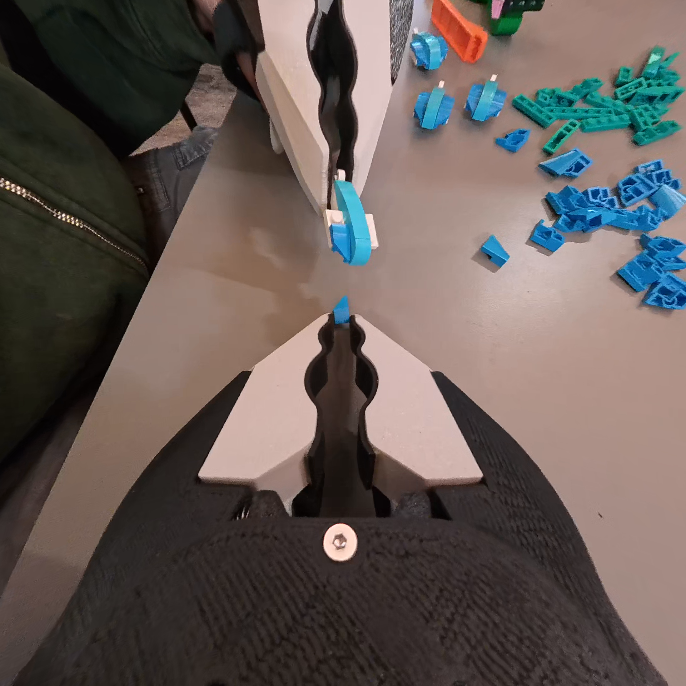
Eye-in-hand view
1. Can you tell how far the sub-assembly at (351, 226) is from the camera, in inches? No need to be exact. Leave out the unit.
5
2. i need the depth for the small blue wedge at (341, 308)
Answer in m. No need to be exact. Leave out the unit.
0.16
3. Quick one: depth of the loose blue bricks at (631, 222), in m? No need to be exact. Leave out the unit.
0.17
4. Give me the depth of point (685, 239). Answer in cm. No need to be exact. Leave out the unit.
17
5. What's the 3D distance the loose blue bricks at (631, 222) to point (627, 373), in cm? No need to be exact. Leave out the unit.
10
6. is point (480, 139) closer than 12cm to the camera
Nope.
